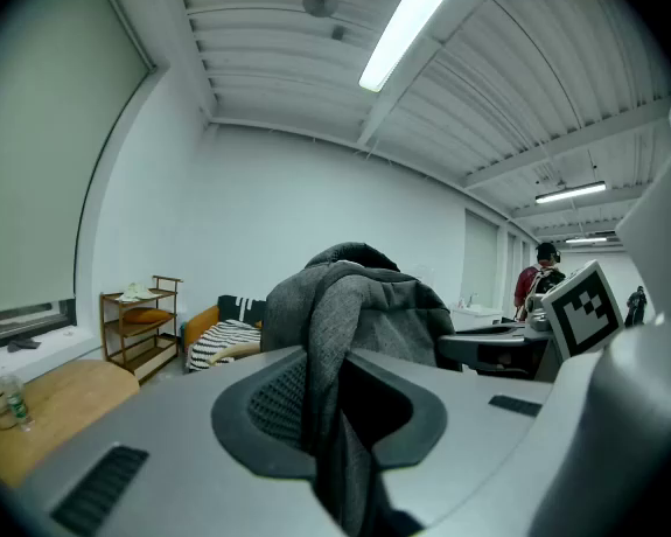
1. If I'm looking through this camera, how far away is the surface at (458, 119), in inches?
62.9 inches or so.
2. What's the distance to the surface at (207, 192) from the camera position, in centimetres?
Its depth is about 190.5 centimetres.
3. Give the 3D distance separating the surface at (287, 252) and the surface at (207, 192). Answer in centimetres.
Roughly 139.6 centimetres.
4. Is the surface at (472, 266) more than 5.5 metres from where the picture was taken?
Nope.
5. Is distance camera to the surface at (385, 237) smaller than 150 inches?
Yep.
